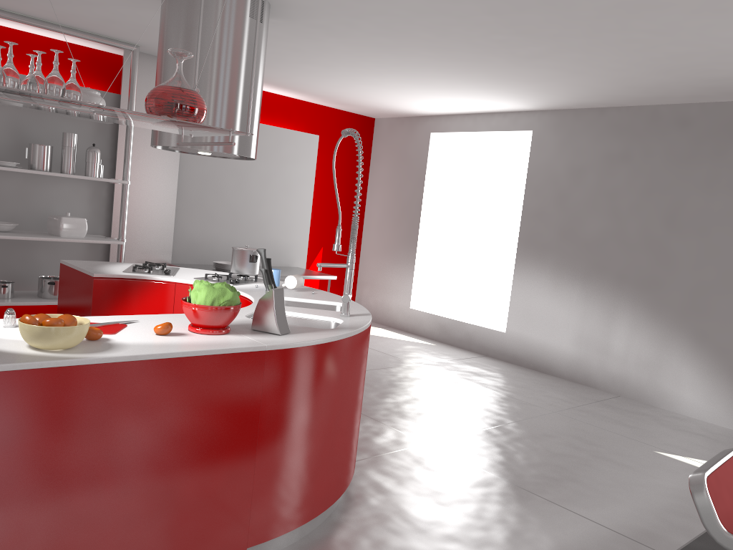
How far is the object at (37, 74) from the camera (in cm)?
191.6
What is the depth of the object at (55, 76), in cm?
187.3
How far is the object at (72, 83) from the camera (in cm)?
198.4
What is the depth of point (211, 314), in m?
2.392
